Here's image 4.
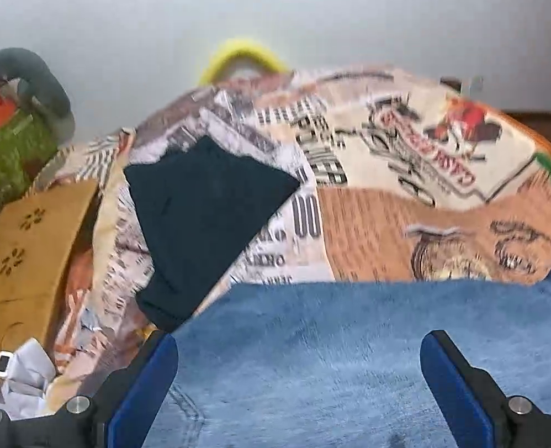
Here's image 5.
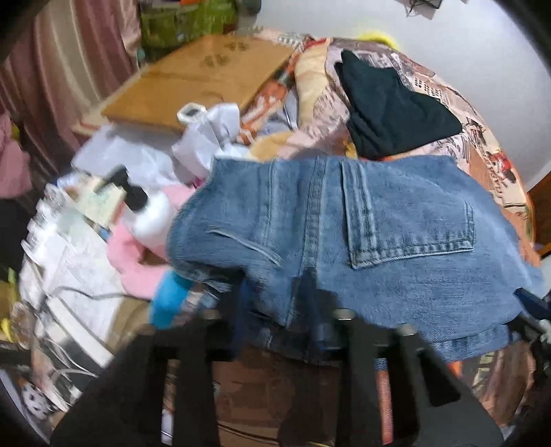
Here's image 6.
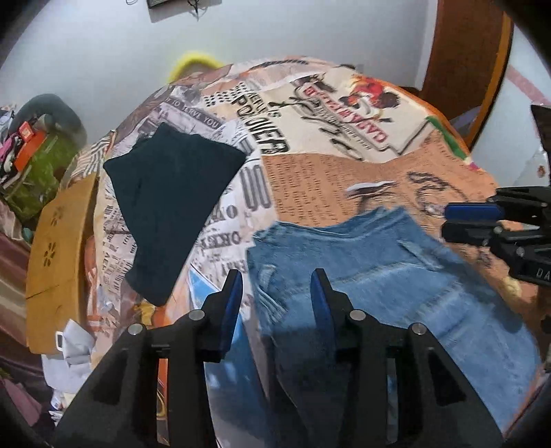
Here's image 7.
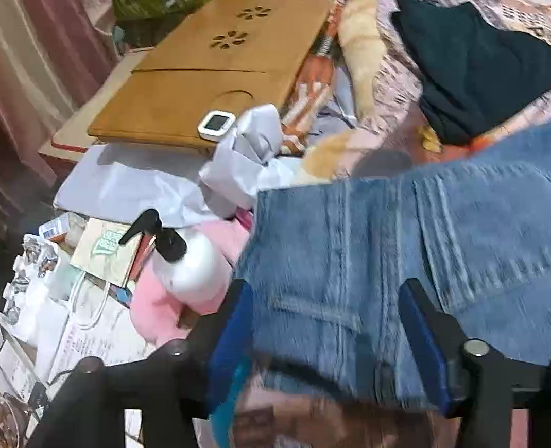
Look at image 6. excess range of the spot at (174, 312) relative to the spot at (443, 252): 0.046 m
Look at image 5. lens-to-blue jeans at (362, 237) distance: 0.141 m
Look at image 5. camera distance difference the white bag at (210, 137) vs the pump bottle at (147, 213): 0.074 m
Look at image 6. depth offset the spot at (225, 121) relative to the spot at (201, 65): -0.530 m
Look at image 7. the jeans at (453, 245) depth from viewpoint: 0.173 m
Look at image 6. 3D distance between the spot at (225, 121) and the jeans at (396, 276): 0.475 m
